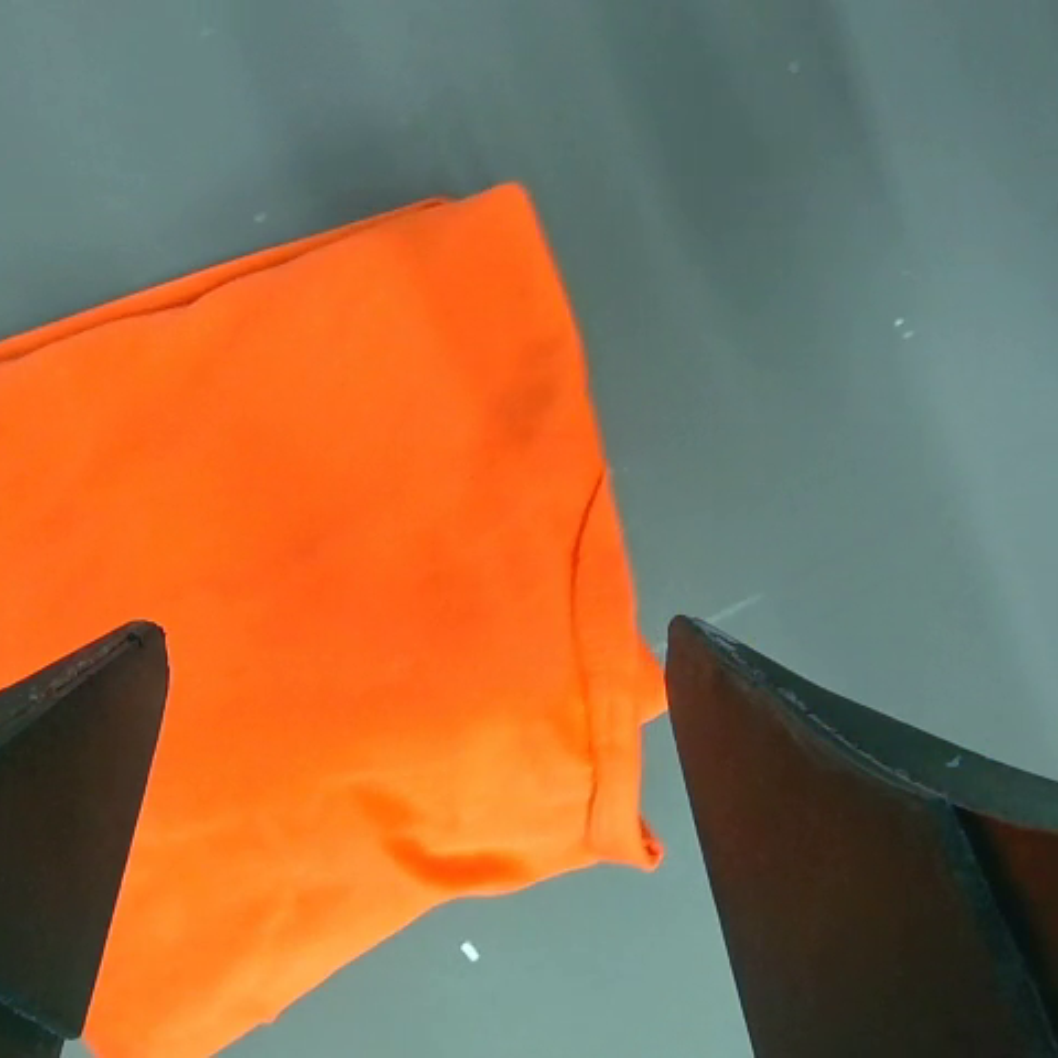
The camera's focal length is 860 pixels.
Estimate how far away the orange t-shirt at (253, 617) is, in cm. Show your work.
True size: about 19.2 cm
Edge pixels: (143, 292), (366, 948)
Apparent size = sqrt((366 - 143)^2 + (948 - 292)^2) = 693 px
Distance from the camera = focal length * true size / apparent size = 860 * 19.2 / 693 = 23.8 cm
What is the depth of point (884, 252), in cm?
26.5
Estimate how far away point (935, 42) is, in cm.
25.6
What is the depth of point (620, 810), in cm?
25.1
